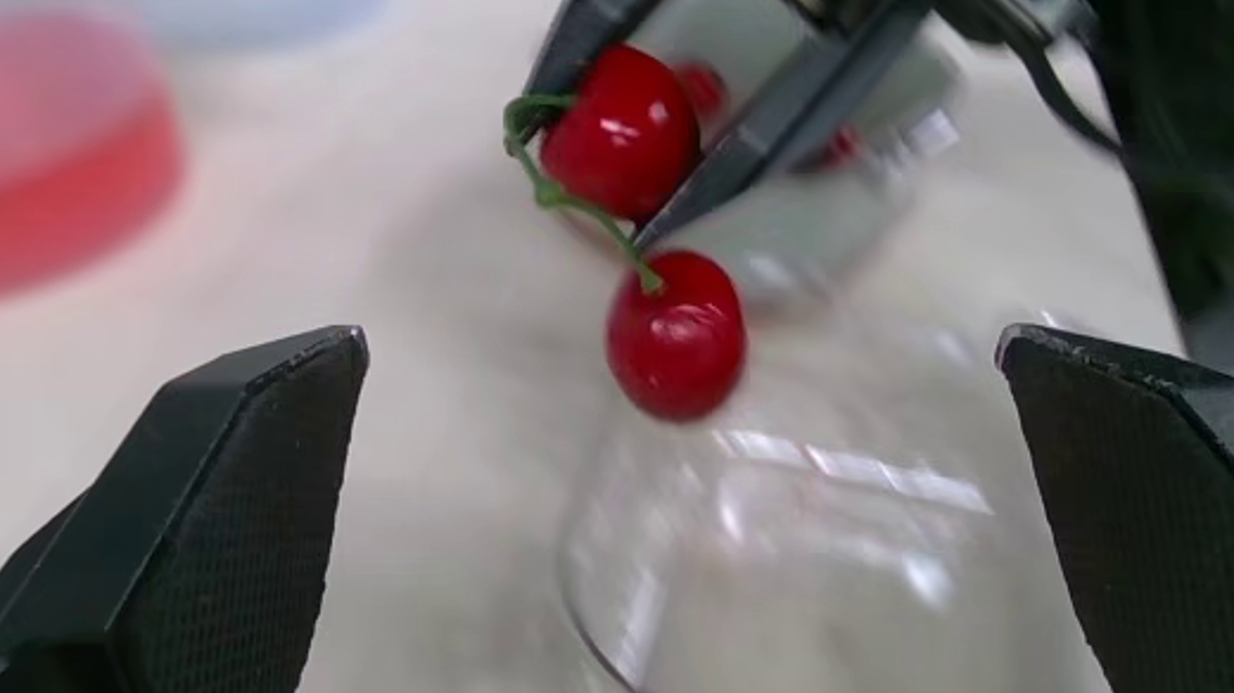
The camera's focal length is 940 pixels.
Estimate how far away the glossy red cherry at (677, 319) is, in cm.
15.6
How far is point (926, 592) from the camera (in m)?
0.286
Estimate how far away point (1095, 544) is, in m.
0.083
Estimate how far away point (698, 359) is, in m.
0.152
